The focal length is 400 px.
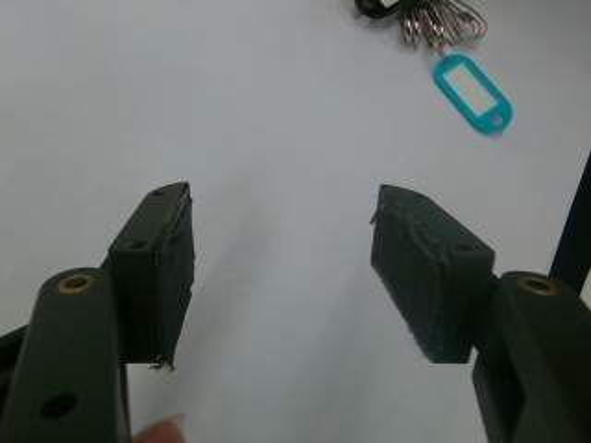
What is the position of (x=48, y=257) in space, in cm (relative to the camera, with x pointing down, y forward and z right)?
(1.3, 13.5, -8.8)

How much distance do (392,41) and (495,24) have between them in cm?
7.4

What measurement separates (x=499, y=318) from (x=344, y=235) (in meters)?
0.099

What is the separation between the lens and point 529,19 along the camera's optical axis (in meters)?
0.256

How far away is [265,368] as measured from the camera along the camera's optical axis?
0.473ft

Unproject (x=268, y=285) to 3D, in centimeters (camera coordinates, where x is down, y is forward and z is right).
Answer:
(2.5, 15.5, -1.1)

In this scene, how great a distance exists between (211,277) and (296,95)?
95mm

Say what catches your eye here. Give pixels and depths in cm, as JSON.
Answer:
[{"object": "teal tag", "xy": [473, 91], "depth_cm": 21.4}]

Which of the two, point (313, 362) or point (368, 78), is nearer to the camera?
point (313, 362)

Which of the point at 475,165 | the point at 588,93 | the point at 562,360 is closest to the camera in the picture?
the point at 562,360

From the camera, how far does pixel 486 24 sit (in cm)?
23.9

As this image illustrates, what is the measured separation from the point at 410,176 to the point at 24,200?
16.2cm

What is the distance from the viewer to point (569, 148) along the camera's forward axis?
22.5 cm

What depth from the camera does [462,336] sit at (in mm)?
85

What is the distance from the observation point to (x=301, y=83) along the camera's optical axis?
0.631 feet

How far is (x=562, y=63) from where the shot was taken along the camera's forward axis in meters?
0.249

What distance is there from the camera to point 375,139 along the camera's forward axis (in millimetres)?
193

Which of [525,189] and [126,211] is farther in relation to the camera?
[525,189]
